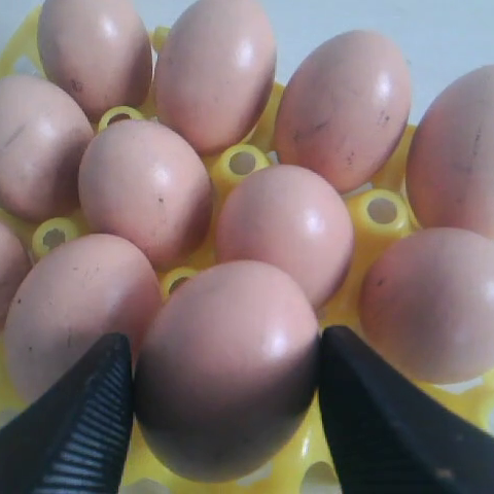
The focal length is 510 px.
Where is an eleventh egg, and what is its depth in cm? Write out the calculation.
Location: (219, 309)
Endpoints: (136, 368), (316, 375)
Apparent span = √((316 - 136)² + (375 - 368)²) = 180 px
True span ≈ 4.0 cm
Distance from the camera = focal length × true span / apparent span = 510 × 4.0 / 180 = 11.3 cm
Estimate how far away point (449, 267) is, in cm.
13.0
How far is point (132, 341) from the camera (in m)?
0.134
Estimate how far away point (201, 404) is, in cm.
10.2
